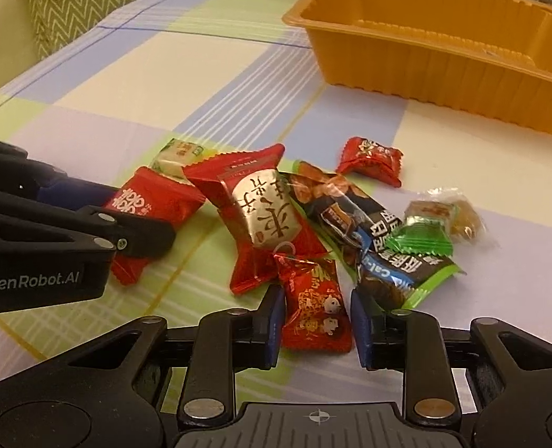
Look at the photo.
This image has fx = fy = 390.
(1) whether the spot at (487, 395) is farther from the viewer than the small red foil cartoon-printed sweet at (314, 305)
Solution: no
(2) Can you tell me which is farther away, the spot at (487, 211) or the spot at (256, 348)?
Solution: spot at (487, 211)
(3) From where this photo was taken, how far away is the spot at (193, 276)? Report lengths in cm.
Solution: 18.8
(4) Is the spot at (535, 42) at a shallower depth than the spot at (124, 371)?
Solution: no
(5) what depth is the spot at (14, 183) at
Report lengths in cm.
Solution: 14.7
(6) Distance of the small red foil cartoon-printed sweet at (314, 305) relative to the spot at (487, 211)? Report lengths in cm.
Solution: 14.0
